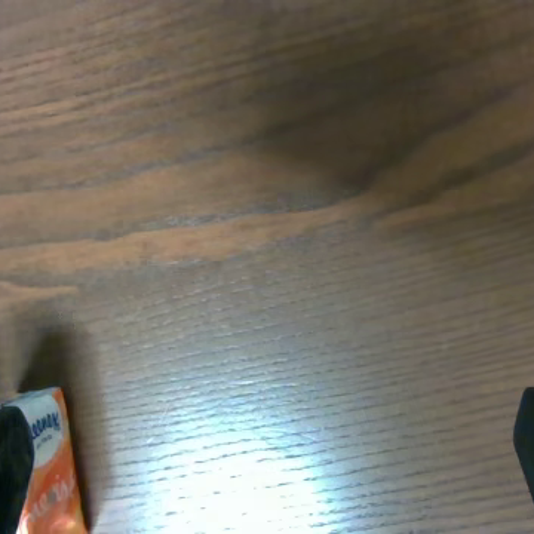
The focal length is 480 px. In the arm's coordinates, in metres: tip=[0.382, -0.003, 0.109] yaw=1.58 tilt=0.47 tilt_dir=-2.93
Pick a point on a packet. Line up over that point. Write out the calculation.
Packet: at (55, 482)
Going straight down, the gripper lands at: (290, 352)
Offset right in the picture ≈ -0.100 m
Offset up in the picture ≈ -0.055 m
Picture right, in the arm's axes = (cos(yaw), sin(yaw)) = (cos(1.58), sin(1.58)) = (-0.009, 1.000)
Picture up, in the arm's axes = (-sin(yaw), cos(yaw)) = (-1.000, -0.009)
Move = offset right × picture right + offset up × picture up = -0.100 × (-0.009, 1.000) + (-0.055) × (-1.000, -0.009) = (0.056, -0.100) m
Goal = tip + move = (0.382, -0.003) + (0.056, -0.100) = (0.438, -0.103) m
Length of the move = √(0.056² + (-0.100)²) = 0.115 m
Lined up before the move (within 0.02 m)? 0.115 ≥ 0.02, so no
